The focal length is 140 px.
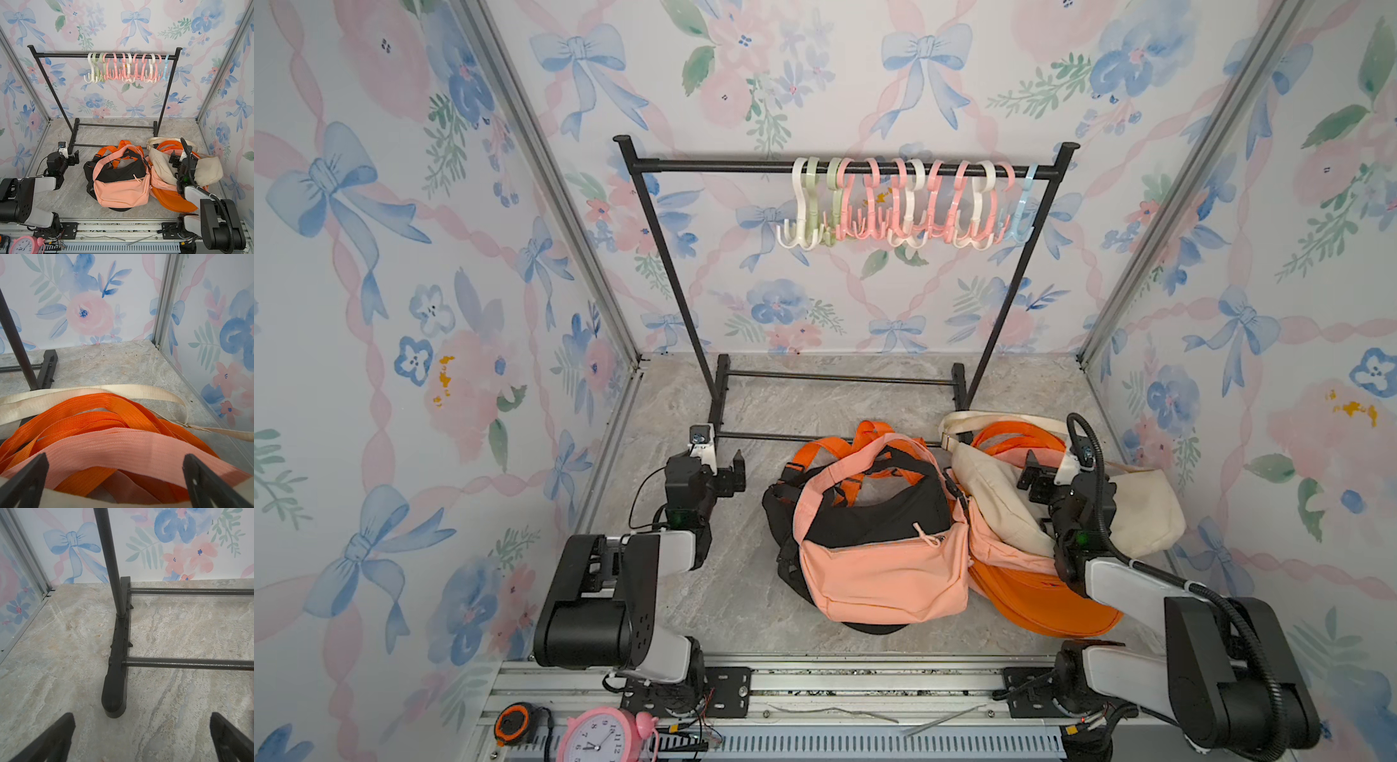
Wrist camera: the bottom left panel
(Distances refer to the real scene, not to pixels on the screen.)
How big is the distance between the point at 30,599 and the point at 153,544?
1.172 ft

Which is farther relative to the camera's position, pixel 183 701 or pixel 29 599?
pixel 29 599

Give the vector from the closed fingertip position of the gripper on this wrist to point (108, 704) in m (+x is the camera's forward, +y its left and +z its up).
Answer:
(0.072, 0.031, -0.023)

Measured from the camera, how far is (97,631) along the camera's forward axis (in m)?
0.283

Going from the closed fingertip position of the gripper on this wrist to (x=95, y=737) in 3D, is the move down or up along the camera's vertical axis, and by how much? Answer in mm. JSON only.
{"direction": "down", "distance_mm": 60}

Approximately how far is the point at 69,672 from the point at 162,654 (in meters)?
0.149

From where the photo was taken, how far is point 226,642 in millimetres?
229

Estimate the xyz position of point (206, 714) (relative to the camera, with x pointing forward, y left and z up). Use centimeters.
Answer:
(16.5, -9.9, -9.2)

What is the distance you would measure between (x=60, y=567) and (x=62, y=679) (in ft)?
1.057

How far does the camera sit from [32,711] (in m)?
0.200

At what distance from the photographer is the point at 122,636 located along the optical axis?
232mm

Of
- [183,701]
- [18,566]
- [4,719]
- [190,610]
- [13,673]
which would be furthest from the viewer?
[18,566]

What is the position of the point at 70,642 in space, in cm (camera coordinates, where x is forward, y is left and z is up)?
(27.2, 10.0, -1.4)

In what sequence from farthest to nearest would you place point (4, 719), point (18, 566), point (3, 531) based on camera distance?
point (18, 566), point (3, 531), point (4, 719)

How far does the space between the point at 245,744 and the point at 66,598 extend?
1.290ft

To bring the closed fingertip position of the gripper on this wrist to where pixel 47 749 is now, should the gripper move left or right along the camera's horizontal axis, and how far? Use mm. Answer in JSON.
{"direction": "left", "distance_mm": 48}

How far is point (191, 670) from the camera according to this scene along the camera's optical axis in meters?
0.204

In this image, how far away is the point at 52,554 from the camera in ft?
1.318

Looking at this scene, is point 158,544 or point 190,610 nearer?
point 190,610

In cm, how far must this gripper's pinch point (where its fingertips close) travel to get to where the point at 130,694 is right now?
10.4

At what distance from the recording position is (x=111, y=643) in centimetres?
25.8

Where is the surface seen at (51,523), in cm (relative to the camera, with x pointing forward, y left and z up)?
(35.5, 17.1, 24.2)

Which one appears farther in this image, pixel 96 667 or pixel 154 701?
pixel 96 667

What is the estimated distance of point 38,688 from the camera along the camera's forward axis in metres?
0.221

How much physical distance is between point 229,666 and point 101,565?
1.256 feet

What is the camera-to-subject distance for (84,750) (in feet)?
0.532

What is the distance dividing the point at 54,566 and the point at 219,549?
449 millimetres
